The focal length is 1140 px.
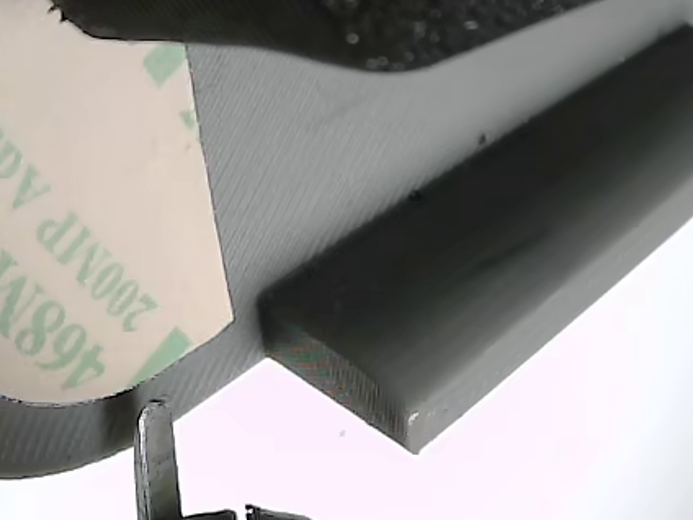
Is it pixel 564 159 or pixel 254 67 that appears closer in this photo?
pixel 254 67

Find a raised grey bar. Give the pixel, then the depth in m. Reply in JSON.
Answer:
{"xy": [540, 226], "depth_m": 0.124}

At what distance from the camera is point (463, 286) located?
0.384 ft

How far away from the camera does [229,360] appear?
0.117 m

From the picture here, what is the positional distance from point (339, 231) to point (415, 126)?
1.5 centimetres

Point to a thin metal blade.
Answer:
(151, 471)

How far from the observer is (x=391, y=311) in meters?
0.114

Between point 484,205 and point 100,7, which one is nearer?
point 100,7

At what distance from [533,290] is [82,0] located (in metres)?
0.066

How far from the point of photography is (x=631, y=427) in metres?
0.363

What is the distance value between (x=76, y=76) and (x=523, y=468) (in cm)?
24.8

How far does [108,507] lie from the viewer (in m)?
0.190

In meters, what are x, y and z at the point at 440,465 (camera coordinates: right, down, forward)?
(0.023, 0.050, 0.273)

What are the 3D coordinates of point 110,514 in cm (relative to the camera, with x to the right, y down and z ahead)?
(-4.2, 4.4, 19.2)

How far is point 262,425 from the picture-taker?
0.700 ft

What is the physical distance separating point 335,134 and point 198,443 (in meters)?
0.102

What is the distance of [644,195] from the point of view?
131 millimetres

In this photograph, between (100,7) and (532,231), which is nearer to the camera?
(100,7)

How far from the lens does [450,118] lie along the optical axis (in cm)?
12.7
